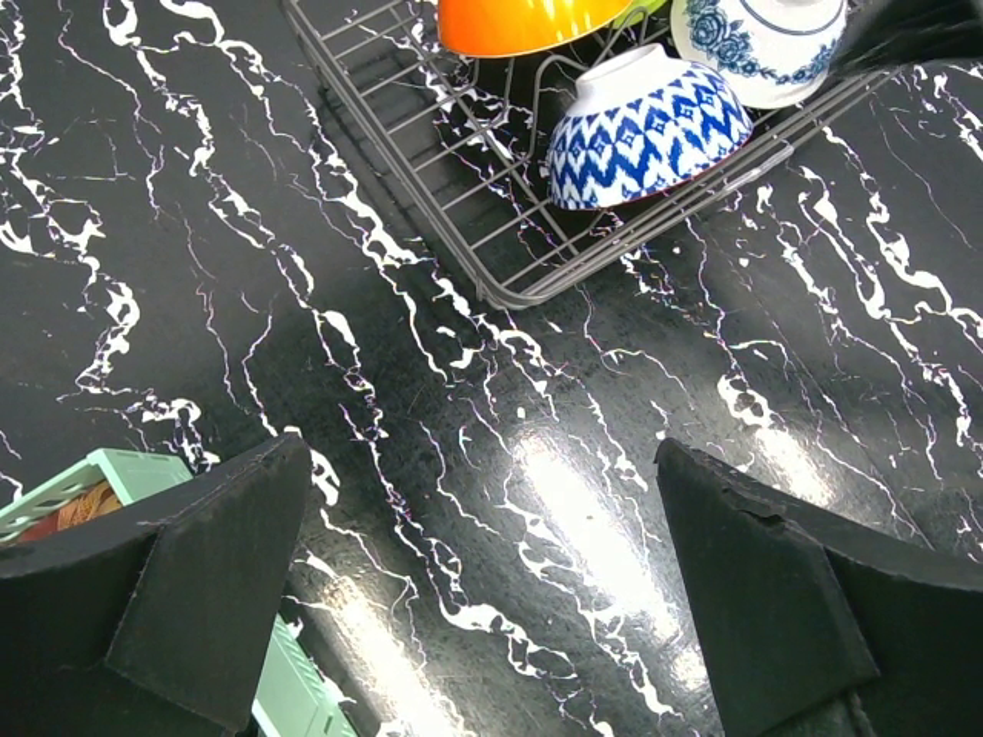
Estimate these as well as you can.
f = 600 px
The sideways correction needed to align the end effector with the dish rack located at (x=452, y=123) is 2.8 cm to the left.
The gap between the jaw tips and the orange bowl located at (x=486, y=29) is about 27.5 cm.
